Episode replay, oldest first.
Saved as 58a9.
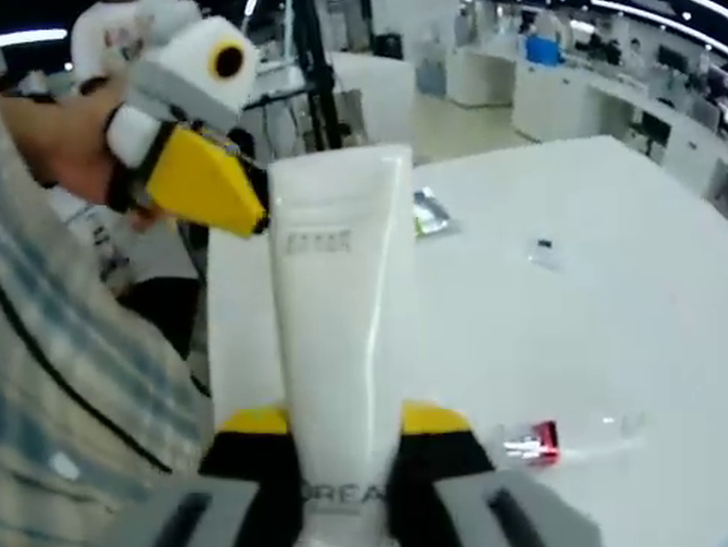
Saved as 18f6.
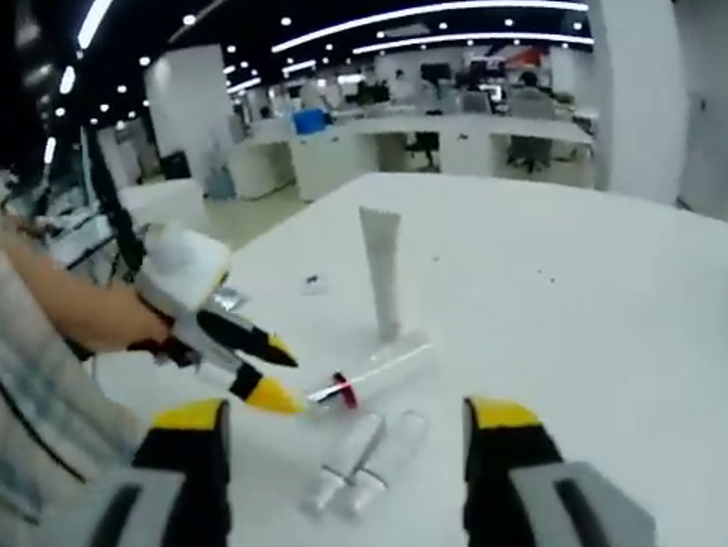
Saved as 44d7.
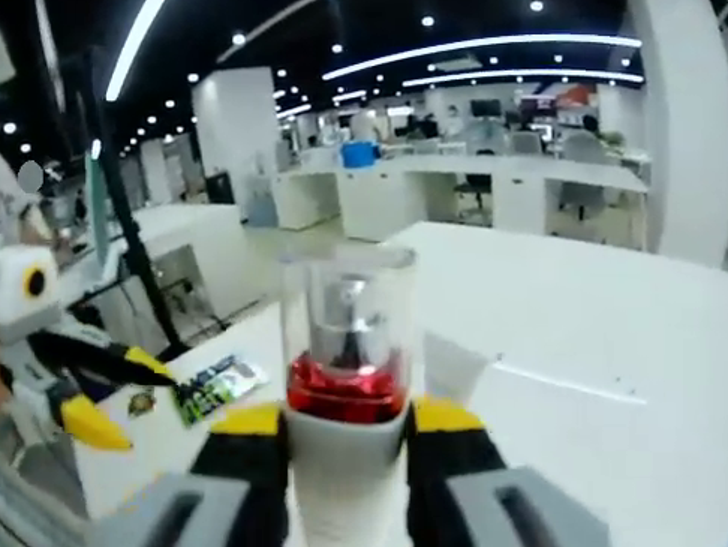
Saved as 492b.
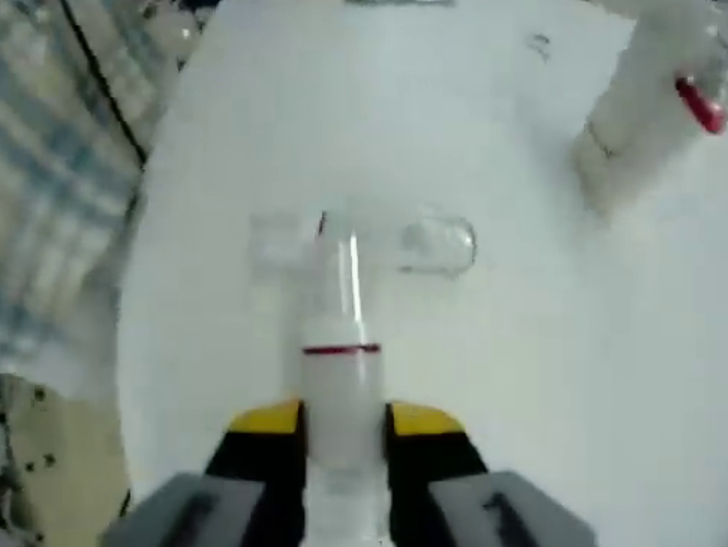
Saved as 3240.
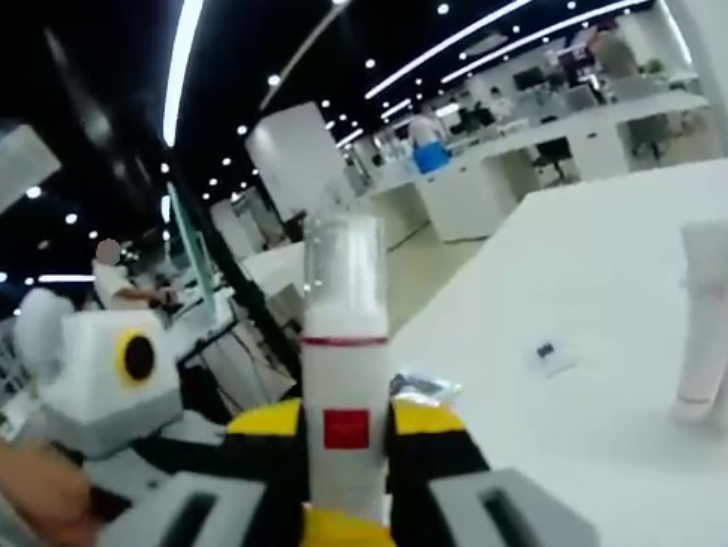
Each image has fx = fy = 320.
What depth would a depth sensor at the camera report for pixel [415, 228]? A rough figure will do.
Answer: 389 cm
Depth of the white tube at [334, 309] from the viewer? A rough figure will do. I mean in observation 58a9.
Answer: 9 cm
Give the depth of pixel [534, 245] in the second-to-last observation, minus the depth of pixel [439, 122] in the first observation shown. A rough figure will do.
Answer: -260 cm
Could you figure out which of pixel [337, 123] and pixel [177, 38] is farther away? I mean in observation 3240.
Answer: Pixel [337, 123]
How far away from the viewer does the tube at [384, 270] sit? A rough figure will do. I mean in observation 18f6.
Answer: 37 cm
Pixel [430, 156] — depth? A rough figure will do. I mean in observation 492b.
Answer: 21 cm
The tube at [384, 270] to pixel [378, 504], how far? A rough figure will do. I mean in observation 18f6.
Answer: 26 cm
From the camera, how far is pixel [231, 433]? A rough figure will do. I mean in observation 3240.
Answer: 8 cm
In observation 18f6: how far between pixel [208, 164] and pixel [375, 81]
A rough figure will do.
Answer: 331 cm
